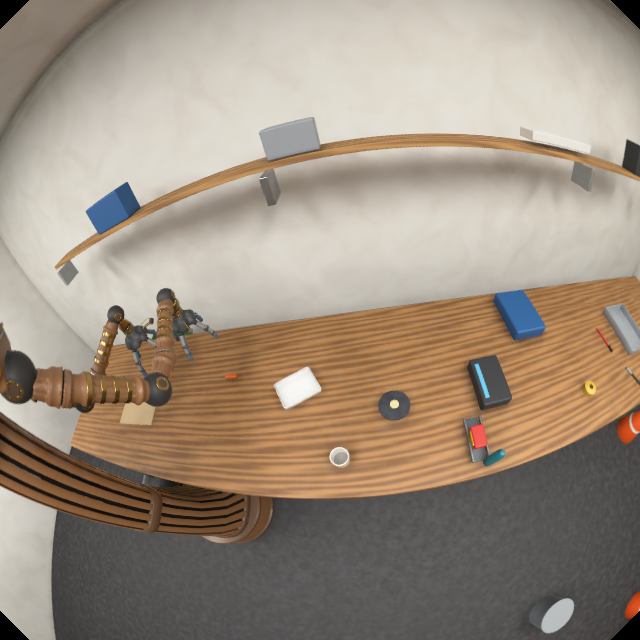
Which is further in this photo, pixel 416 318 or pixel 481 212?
pixel 481 212

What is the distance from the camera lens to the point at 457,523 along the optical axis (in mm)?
1146

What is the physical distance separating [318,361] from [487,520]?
1.570 m

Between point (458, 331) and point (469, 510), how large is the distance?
1.226 m

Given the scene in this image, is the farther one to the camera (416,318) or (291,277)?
(291,277)

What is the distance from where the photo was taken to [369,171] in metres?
1.302

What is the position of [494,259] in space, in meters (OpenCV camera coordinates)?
(1.374, -0.476, 1.695)

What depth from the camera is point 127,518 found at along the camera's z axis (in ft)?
1.809

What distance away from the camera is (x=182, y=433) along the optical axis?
1.063 meters

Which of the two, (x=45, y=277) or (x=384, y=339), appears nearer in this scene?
(x=384, y=339)

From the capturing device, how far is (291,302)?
208.3cm

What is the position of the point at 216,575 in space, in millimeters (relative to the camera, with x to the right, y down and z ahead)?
(-745, 1840, 1118)

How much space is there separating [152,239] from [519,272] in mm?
2976

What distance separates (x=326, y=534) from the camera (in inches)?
51.09

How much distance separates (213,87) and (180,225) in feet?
3.096

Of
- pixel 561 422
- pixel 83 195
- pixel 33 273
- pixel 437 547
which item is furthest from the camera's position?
pixel 33 273

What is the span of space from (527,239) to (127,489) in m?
2.772

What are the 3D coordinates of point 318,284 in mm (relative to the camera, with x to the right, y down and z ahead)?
(-11, -266, 1943)

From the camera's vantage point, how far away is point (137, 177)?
1.228 m

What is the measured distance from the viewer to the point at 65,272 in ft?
4.284

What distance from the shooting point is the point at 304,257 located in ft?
5.782

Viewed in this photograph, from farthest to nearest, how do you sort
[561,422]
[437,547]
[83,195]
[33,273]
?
[33,273] > [83,195] > [437,547] > [561,422]

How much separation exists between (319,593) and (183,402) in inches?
59.13
